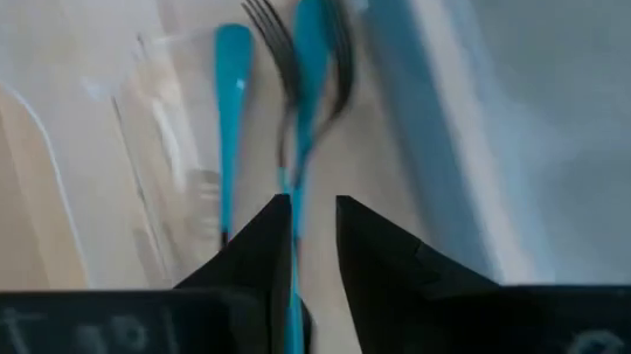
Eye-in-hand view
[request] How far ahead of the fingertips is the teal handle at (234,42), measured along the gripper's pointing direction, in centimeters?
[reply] 8.6 cm
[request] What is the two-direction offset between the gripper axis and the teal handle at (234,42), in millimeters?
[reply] left: 33 mm / up: 38 mm
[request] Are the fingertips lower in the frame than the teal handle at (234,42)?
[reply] yes
